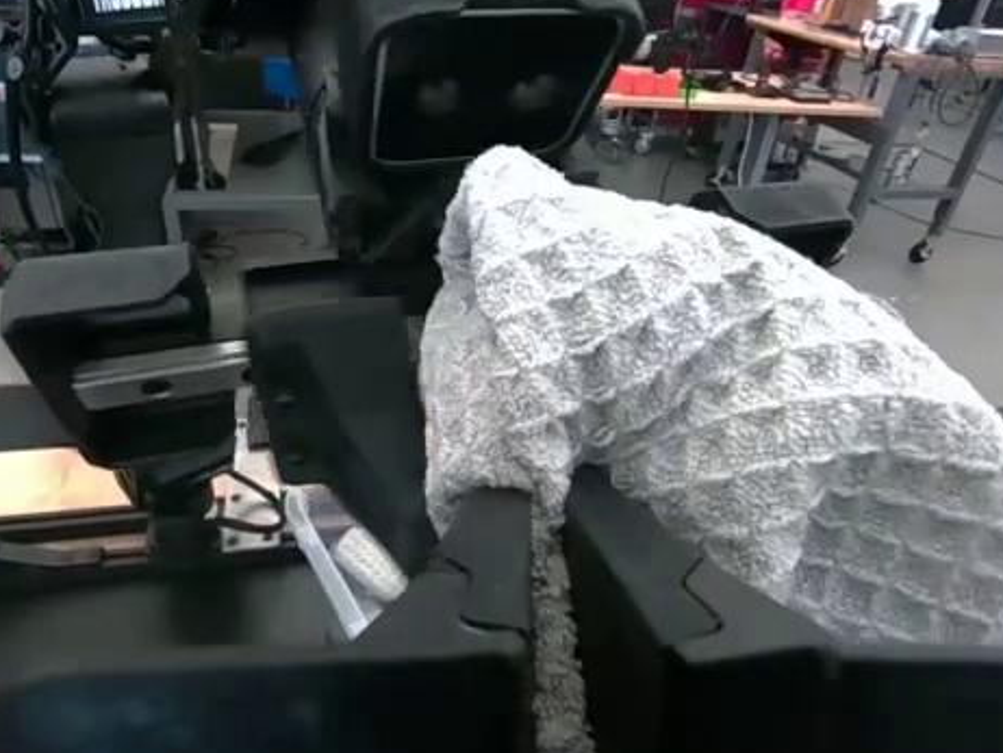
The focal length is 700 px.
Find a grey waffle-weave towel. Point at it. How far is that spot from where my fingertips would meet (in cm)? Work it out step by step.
Where the fingertips would meet: at (548, 500), depth ≈ 10.9 cm
Grey waffle-weave towel: at (643, 346), depth ≈ 9.6 cm
Ahead = object depth - fingertip depth = 9.6 - 10.9 = -1.3 cm
Right of the fingertips ≈ 1.2 cm
Down from the fingertips ≈ -2.3 cm
Total distance = sqrt(ahead^2 + right^2 + down^2) = sqrt((-1.3)^2 + 1.2^2 + (-2.3)^2) = 2.9 cm
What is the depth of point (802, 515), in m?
0.098
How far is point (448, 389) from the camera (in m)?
0.101
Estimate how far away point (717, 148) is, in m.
4.325
